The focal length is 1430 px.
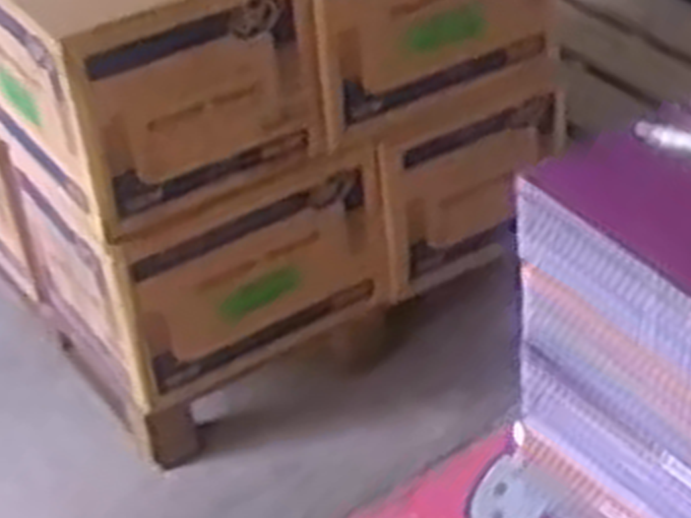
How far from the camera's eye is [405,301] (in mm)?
2365

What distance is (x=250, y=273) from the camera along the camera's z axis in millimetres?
2164

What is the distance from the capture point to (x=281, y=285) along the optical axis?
2.218m

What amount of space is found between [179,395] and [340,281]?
301mm

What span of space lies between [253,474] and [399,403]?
10.15 inches

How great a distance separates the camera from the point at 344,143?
216.3cm

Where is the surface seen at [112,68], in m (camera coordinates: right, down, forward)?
(-0.294, -0.247, 1.908)

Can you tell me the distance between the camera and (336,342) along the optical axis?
231.8 centimetres

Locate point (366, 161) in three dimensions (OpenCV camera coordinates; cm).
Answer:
(3.5, -14.9, 220.1)

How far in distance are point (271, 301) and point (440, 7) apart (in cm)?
52.0

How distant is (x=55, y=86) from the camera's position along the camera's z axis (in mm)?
1933

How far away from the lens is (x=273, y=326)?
2261 mm

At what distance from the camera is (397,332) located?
93.21 inches

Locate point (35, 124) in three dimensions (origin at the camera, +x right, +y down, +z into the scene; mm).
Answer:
(-403, -178, 1978)

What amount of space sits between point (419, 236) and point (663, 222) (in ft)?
5.273

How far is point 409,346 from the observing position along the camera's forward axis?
2.364m

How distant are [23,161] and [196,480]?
1.816 ft

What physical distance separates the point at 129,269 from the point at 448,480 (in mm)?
1237
